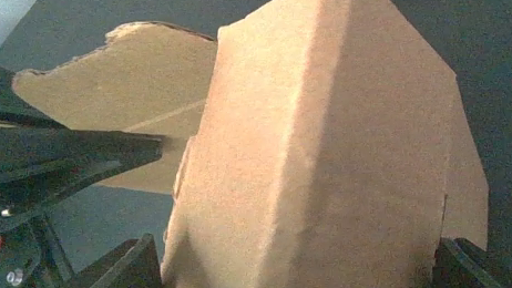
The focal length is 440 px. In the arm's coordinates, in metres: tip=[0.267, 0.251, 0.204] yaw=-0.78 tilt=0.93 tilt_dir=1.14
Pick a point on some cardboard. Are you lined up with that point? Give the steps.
Cardboard: pixel (142, 84)
Going straight down, the gripper lands at: (297, 259)
Error right in the picture ≈ -0.053 m
Error up in the picture ≈ 0.053 m
Picture right, in the arm's axes = (cos(yaw), sin(yaw)) = (cos(-0.78), sin(-0.78)) = (0.711, -0.703)
Picture up, in the arm's axes = (-sin(yaw), cos(yaw)) = (0.703, 0.711)
Move = error right * picture right + error up * picture up = -0.053 * (0.711, -0.703) + 0.053 * (0.703, 0.711) = (0.000, 0.075) m
Target = tip + move = (0.267, 0.251) + (0.000, 0.075) = (0.267, 0.326) m
Length of the move = sqrt(0.000^2 + 0.075^2) = 0.075 m
Lined up (within 0.02 m)? 0.075 >= 0.02, so no
